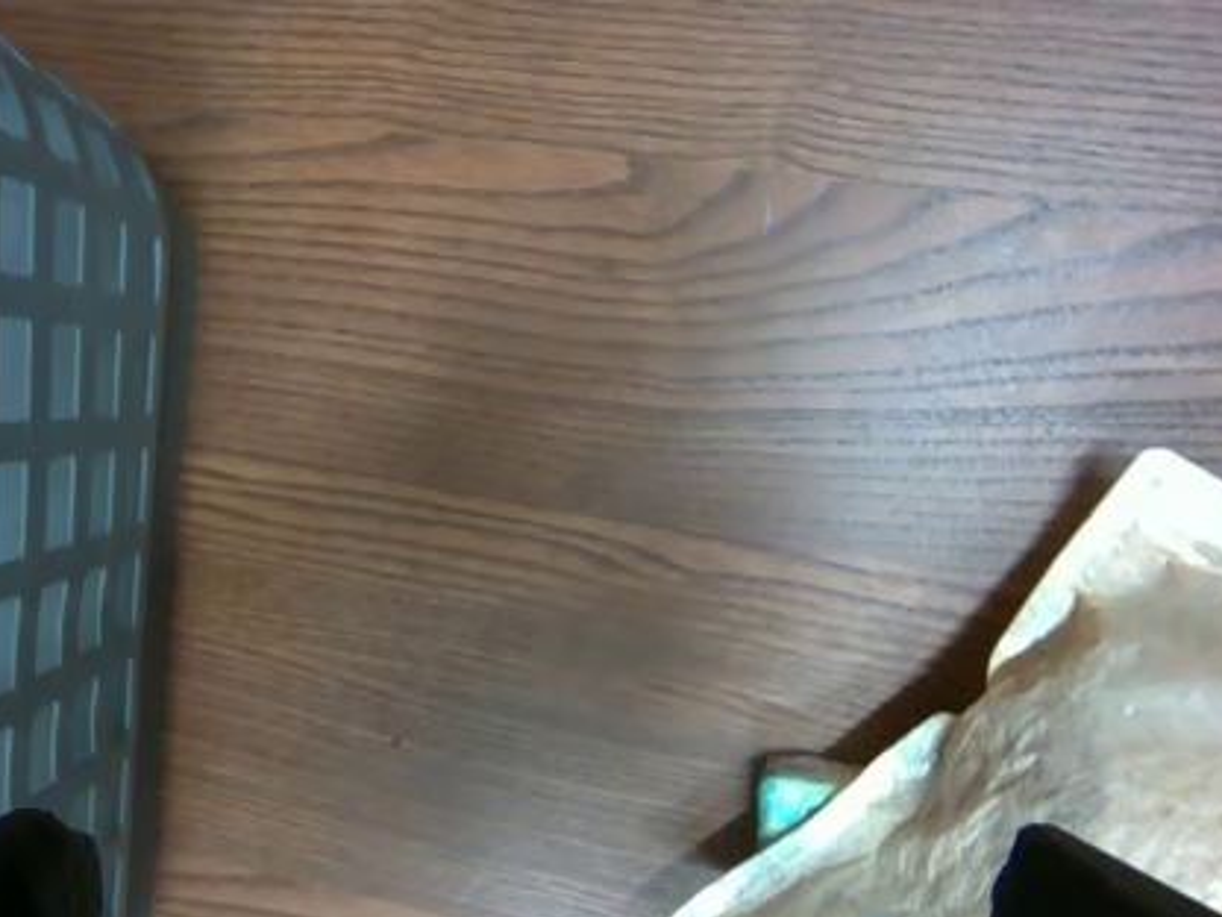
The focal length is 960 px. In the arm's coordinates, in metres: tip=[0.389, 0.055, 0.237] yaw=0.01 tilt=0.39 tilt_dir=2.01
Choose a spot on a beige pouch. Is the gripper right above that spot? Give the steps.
Beige pouch: pixel (1199, 724)
Where the gripper would land: (650, 561)
Offset right in the picture ≈ 0.141 m
Offset up in the picture ≈ -0.026 m
Picture right, in the arm's axes = (cos(yaw), sin(yaw)) = (cos(0.01), sin(0.01)) = (1.000, 0.010)
Picture up, in the arm's axes = (-sin(yaw), cos(yaw)) = (-0.010, 1.000)
Move = offset right * picture right + offset up * picture up = 0.141 * (1.000, 0.010) + (-0.026) * (-0.010, 1.000) = (0.141, -0.025) m
New position = tip + move = (0.389, 0.055) + (0.141, -0.025) = (0.530, 0.030) m
Distance to move = sqrt(0.141^2 + (-0.025)^2) = 0.143 m
Lined up (within 0.02 m)? 0.143 >= 0.02, so no
